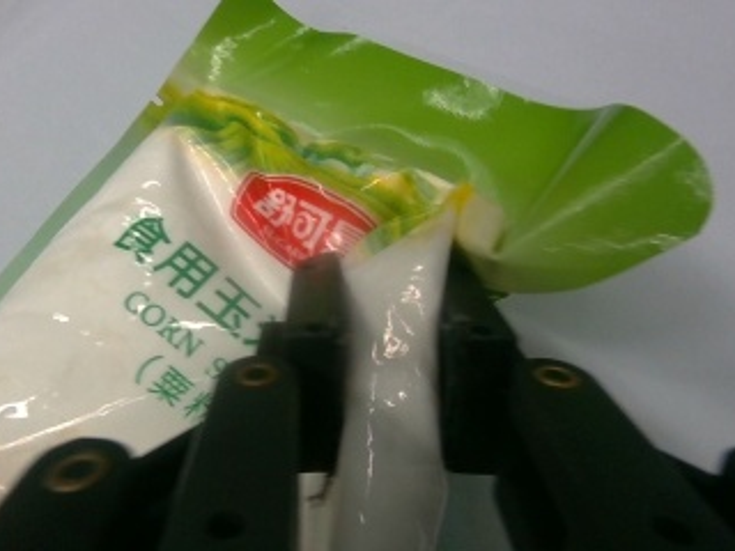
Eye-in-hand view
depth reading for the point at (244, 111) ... 0.104 m
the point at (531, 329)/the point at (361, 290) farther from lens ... The point at (531, 329)
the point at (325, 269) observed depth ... 0.088 m
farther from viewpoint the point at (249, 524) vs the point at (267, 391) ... The point at (267, 391)
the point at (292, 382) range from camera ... 0.068 m
